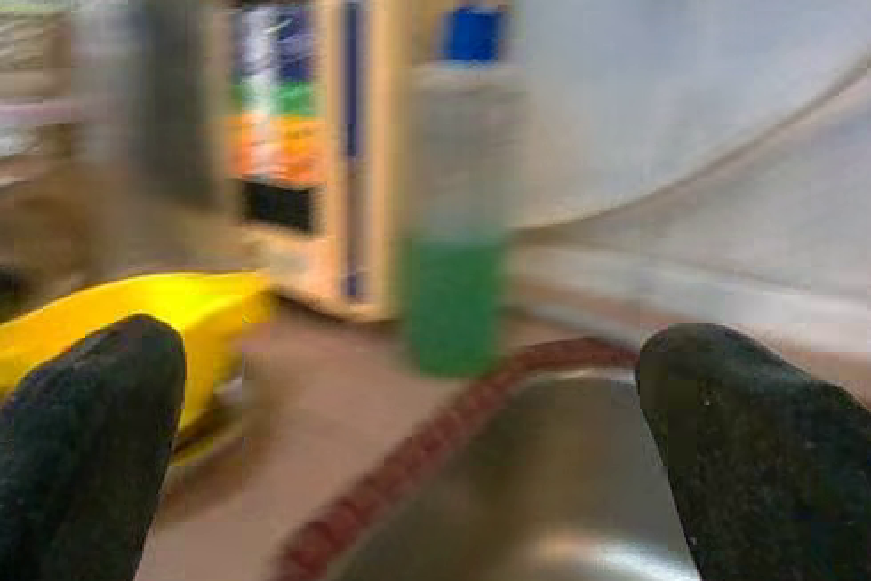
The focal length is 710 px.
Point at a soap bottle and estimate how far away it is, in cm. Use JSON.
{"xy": [464, 93], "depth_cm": 34.8}
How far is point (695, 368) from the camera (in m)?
0.086
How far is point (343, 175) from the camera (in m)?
0.406
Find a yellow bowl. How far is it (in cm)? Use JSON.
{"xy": [210, 310], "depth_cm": 31.7}
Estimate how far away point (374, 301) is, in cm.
42.6
